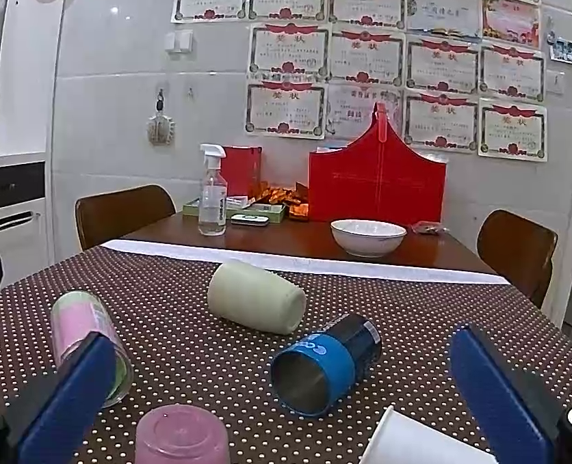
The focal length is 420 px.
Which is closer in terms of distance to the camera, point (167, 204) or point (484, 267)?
point (484, 267)

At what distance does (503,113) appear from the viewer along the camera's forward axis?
1.32m

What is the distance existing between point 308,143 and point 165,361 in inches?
43.83

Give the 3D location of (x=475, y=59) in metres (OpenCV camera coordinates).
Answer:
(0.670, -0.599, 1.293)

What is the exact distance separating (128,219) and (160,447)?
3.105 ft

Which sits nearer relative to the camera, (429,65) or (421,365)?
(421,365)

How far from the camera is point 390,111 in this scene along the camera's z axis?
4.497ft

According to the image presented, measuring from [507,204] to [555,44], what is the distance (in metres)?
0.65

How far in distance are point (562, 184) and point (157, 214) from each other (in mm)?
1429

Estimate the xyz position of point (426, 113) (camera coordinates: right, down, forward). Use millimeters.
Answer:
(483, -405, 1356)

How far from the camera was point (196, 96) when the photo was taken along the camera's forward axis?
144.0 centimetres

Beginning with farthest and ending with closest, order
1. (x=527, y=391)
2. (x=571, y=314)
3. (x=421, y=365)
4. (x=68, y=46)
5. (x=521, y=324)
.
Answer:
(x=571, y=314), (x=68, y=46), (x=521, y=324), (x=421, y=365), (x=527, y=391)

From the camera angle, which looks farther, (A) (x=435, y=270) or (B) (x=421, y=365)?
(A) (x=435, y=270)

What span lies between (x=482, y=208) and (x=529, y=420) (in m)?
1.48

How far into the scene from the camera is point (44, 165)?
152.9 cm

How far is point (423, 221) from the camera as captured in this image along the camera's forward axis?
1.23 meters

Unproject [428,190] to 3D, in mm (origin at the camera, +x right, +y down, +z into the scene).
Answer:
(426, -120, 1212)

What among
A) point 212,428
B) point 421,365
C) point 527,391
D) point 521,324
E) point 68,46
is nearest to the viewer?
point 527,391

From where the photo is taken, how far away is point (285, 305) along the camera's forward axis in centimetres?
48.7

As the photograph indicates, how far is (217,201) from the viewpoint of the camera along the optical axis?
100.3 centimetres

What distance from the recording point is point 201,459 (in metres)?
0.21

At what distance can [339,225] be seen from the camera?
0.96 m

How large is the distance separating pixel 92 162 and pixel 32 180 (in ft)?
0.86
